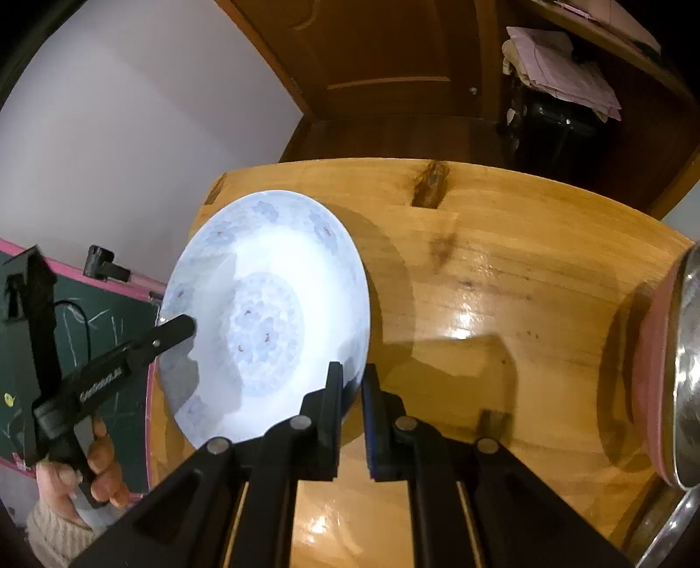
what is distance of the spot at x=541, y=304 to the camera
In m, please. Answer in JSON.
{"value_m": 0.119}
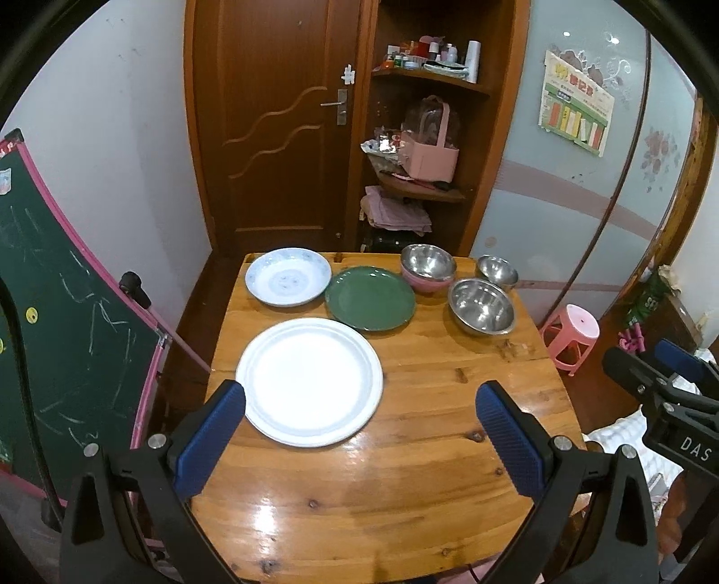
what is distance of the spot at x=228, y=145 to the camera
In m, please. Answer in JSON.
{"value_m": 1.160}
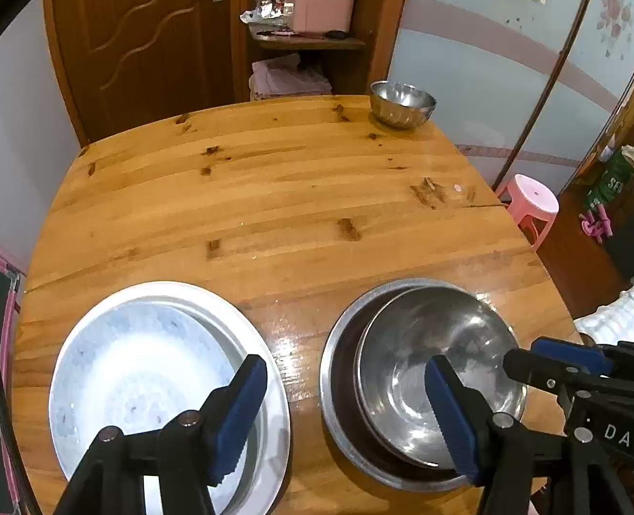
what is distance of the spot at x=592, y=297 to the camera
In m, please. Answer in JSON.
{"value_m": 1.092}
